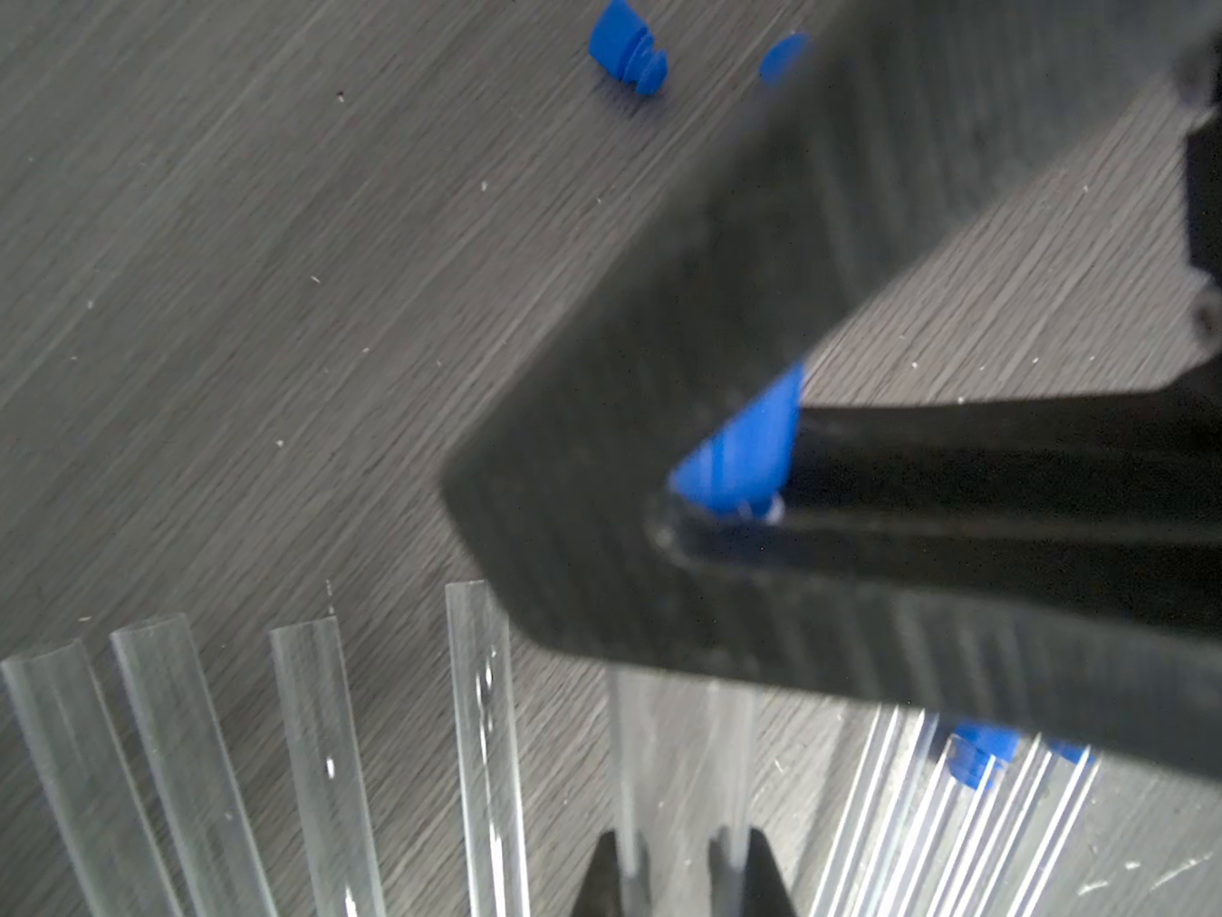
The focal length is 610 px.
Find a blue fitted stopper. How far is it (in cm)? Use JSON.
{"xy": [620, 43], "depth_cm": 16.7}
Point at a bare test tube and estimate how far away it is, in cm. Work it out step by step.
Location: (306, 647)
Endpoints: (308, 862), (375, 851)
Size in the image = √((375 − 308)² + (862 − 851)²) = 68 px
Physical size ≈ 1.8 cm
Depth = focal length × physical size ÷ size in the image = 610 × 1.8 ÷ 68 = 16.1 cm
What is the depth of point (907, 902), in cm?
17.3
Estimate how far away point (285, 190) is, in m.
0.170
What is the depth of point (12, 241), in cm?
16.5
